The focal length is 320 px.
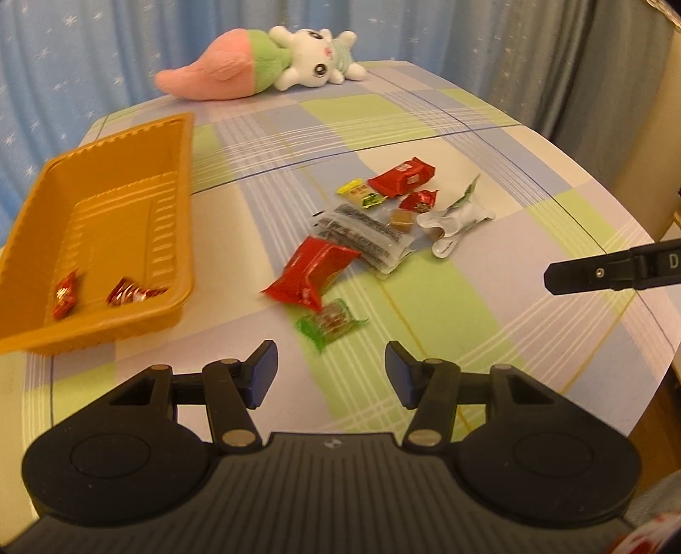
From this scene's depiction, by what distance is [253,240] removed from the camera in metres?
0.28

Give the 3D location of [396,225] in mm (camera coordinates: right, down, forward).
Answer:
(60, -41, 287)

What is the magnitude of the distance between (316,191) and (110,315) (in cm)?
23.4

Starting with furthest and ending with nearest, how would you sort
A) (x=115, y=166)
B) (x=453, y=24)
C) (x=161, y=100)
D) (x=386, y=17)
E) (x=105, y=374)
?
(x=453, y=24) > (x=386, y=17) > (x=161, y=100) > (x=115, y=166) > (x=105, y=374)

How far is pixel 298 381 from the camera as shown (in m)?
0.20

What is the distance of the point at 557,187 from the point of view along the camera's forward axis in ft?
1.19

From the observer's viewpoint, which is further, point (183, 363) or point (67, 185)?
point (67, 185)

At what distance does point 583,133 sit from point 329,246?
1382mm

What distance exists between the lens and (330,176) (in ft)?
1.13

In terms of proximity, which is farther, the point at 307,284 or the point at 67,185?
the point at 67,185

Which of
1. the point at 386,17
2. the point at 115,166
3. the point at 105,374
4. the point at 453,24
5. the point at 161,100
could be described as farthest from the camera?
the point at 453,24

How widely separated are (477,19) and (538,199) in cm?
79.3

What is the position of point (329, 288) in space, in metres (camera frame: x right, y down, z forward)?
(-0.002, 0.014, 0.250)

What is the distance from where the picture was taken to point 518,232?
0.30 metres

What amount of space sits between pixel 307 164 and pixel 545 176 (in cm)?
34.7

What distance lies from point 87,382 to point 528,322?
367mm

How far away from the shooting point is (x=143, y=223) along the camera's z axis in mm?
290

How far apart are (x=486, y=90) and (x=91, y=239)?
1.30 m

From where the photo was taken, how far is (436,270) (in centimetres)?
26.4

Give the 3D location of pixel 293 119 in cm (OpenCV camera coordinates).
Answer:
(-5.7, -22.5, 43.5)

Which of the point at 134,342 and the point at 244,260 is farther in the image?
the point at 244,260

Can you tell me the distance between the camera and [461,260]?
0.892 ft

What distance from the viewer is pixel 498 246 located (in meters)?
0.28
